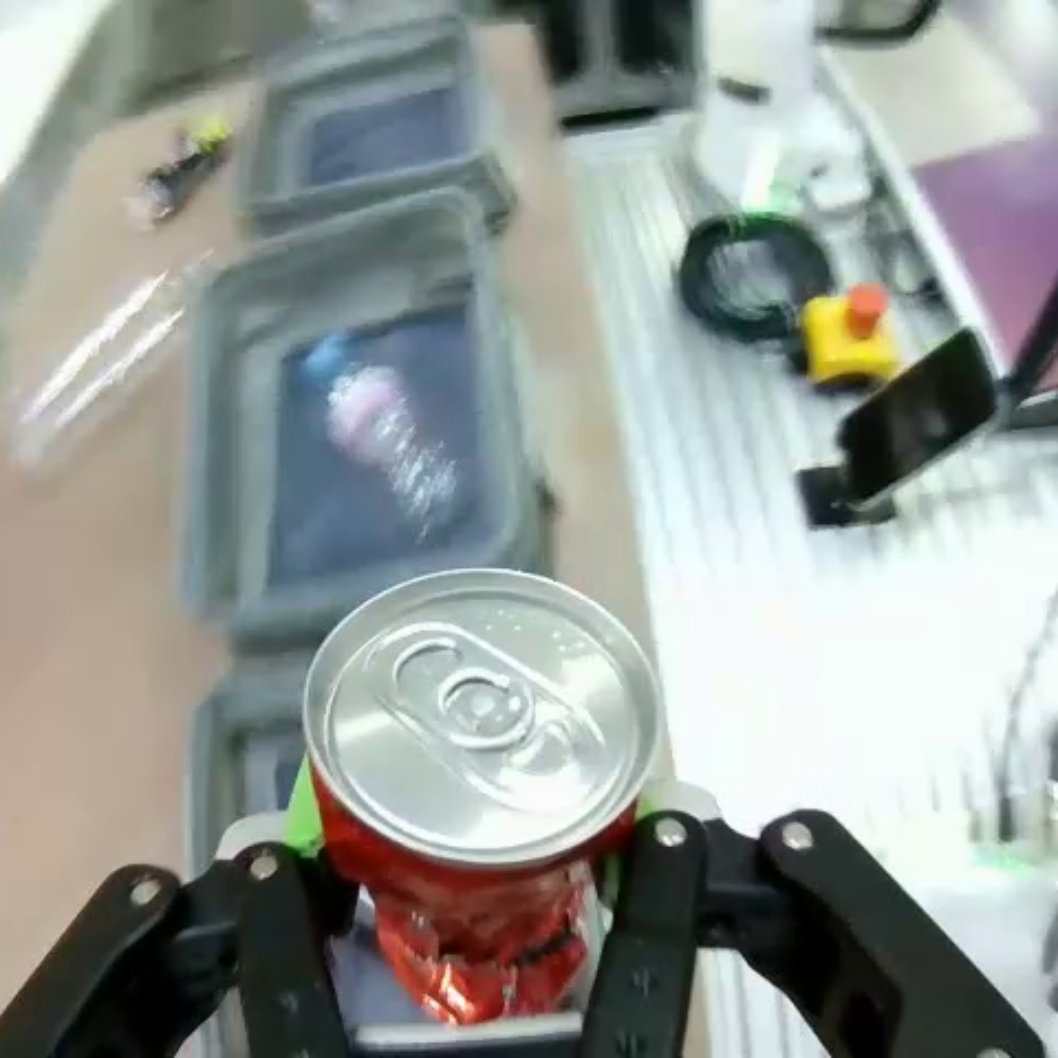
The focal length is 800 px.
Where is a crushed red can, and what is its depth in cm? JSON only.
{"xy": [481, 706], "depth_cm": 11.2}
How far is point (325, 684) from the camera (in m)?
0.115
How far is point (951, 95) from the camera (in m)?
0.666
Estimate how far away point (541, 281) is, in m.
0.627
